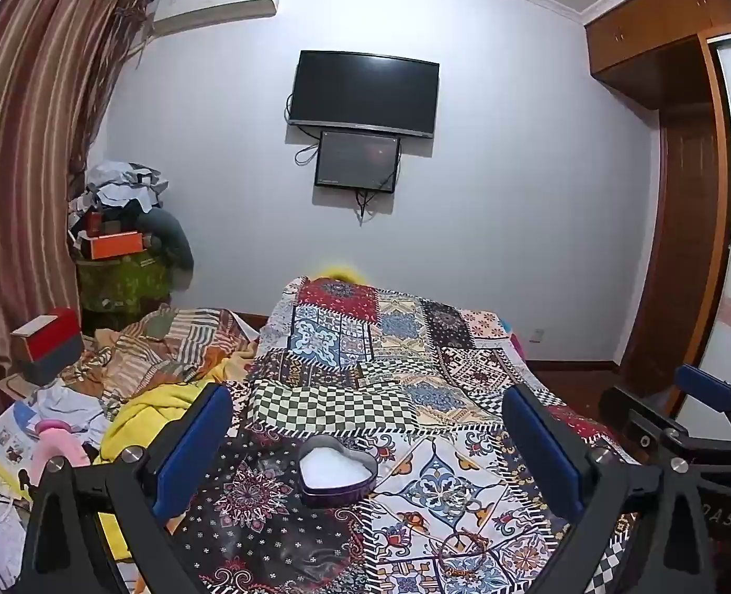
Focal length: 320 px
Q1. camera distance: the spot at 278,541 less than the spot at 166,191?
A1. yes

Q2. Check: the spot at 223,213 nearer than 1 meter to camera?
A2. no

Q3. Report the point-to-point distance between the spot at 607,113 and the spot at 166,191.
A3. 2.83 meters

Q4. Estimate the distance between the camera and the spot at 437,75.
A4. 1.35 meters

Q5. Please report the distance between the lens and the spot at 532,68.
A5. 1.36 meters

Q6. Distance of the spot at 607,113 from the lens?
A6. 1.42 meters

